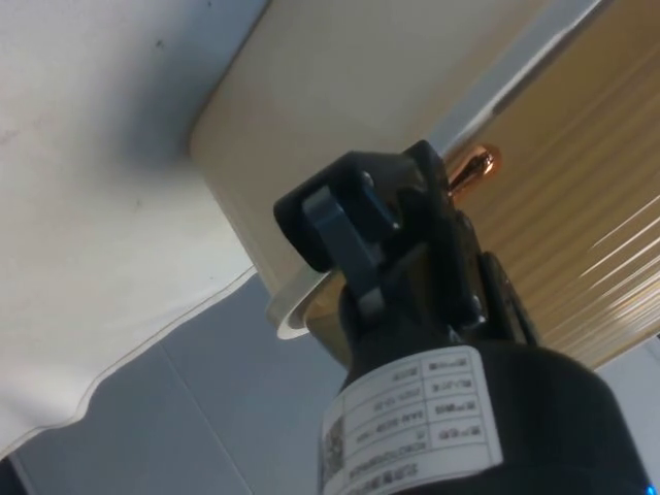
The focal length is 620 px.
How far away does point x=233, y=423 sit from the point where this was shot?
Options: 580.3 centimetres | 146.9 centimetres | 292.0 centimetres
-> 146.9 centimetres
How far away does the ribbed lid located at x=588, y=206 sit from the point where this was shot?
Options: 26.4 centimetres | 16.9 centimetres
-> 26.4 centimetres
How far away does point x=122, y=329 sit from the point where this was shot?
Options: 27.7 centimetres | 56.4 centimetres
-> 56.4 centimetres
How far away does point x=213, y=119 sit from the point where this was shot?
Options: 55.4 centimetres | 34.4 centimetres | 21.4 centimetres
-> 34.4 centimetres
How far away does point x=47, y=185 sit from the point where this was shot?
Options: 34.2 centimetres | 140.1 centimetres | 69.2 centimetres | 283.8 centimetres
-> 34.2 centimetres
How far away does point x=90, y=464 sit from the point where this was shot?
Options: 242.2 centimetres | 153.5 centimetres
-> 153.5 centimetres
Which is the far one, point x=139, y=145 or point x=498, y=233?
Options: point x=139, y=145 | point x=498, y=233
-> point x=139, y=145
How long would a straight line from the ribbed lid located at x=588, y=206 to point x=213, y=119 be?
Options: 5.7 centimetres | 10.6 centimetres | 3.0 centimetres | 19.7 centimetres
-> 19.7 centimetres
